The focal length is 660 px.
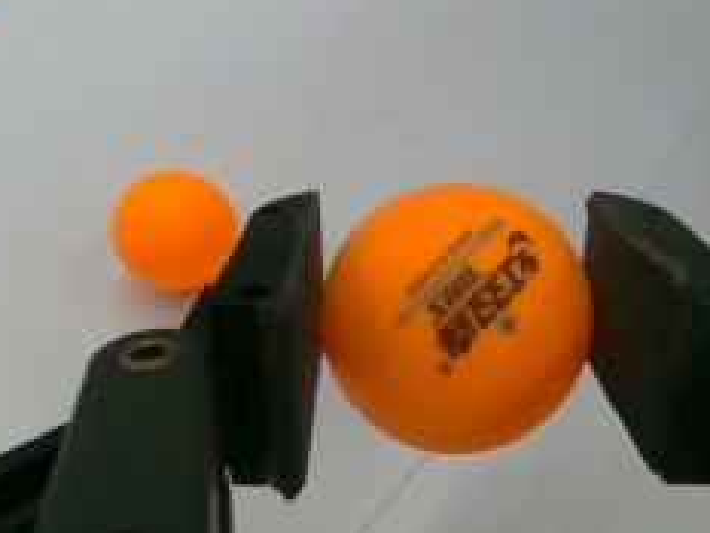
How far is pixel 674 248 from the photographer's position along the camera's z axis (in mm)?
90

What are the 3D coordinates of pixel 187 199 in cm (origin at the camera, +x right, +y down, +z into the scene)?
(-5.2, -2.1, 21.5)

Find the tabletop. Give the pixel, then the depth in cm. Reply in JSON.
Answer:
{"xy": [620, 77], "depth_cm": 30.4}

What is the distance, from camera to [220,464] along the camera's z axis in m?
0.072

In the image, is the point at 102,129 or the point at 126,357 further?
the point at 102,129

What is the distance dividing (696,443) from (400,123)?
219mm

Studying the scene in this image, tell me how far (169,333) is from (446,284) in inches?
1.60

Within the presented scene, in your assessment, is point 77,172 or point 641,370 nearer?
point 641,370

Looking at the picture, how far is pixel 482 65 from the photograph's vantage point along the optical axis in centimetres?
30.7

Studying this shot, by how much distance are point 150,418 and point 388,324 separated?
0.139ft

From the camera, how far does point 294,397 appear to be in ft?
0.286

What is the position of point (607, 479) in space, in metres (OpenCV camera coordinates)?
(0.079, 0.066, 0.196)

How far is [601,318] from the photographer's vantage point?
0.342 feet

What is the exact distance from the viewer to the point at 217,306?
3.27 inches

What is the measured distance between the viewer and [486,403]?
99mm

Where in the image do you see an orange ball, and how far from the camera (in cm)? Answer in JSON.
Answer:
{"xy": [458, 312], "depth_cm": 9.8}

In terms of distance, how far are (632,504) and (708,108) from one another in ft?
0.633

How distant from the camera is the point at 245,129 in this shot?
0.281 m

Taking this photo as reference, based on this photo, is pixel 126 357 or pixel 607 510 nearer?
pixel 126 357
